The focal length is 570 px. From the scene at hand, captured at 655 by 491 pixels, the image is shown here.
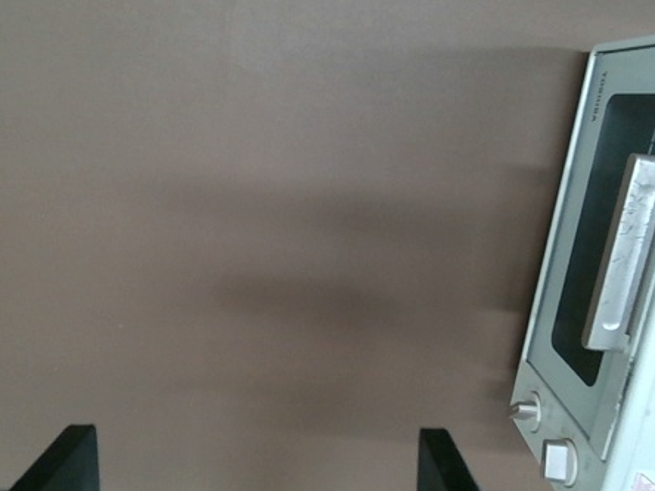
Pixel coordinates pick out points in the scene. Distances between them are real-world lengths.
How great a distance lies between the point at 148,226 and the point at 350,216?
201 mm

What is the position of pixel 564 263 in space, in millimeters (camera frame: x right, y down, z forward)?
(213, 16, 521)

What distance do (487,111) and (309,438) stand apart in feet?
1.280

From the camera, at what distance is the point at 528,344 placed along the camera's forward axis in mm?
570

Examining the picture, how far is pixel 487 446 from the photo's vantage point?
63.4cm

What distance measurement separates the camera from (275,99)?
0.532 metres

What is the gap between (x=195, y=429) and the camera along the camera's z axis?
0.622 m

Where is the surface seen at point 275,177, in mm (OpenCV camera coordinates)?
(-51, -66, 551)

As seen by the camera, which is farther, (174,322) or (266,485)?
(266,485)

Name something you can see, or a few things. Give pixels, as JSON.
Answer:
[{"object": "door", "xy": [593, 264]}]

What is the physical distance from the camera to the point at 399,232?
568 mm

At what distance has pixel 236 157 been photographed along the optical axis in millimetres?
545

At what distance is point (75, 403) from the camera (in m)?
0.609

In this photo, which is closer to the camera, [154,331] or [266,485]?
[154,331]

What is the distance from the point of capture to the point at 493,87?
1.750ft

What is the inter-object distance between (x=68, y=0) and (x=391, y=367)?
478mm

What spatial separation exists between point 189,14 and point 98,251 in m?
0.249

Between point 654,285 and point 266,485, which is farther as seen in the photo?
point 266,485
